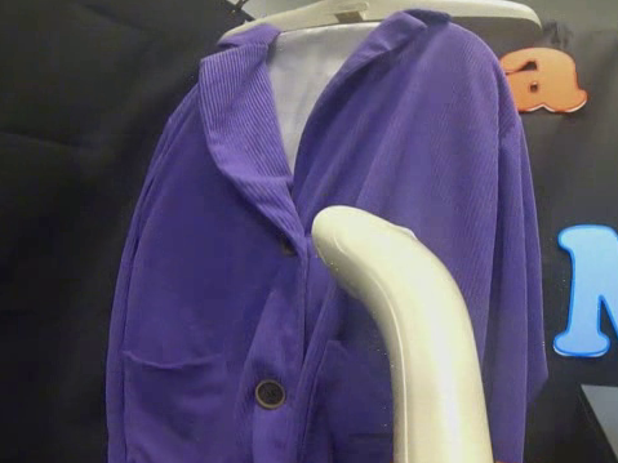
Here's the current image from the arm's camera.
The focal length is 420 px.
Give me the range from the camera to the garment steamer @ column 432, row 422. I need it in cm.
10.1
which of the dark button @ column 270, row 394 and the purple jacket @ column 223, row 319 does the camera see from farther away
purple jacket
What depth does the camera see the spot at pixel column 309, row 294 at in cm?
29.4
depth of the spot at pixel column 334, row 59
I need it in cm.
38.4
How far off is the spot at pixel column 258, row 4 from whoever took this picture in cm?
203.7
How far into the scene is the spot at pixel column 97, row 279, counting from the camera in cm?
86.3
